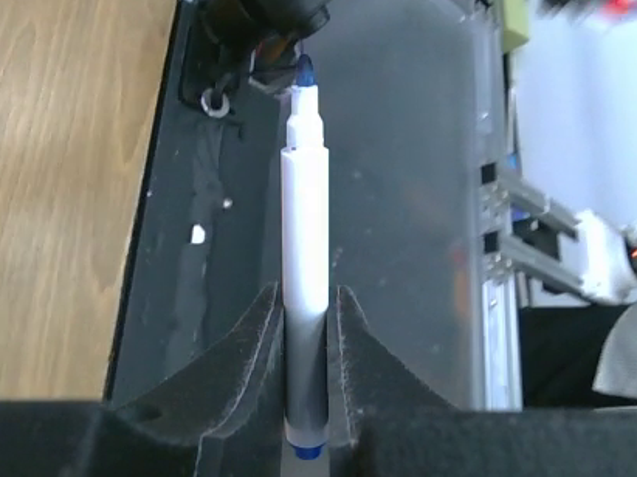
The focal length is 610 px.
Compute the norm of the vector from pixel [223, 322] to the white marker @ [307, 214]. In cm, please. Leave out the unit. -> 43.0
How far does the camera sit from the white marker @ [307, 214] (cm)? Leave out the unit. -> 11.8
Which one is less deep in the scene, pixel [468, 319] or pixel [175, 341]? -> pixel [175, 341]
Determine whether pixel [330, 383] or pixel [279, 363] is closer to the camera. -> pixel [330, 383]
Give me the depth of pixel [127, 253]. In cm, please. Leave out the unit. -> 49.0
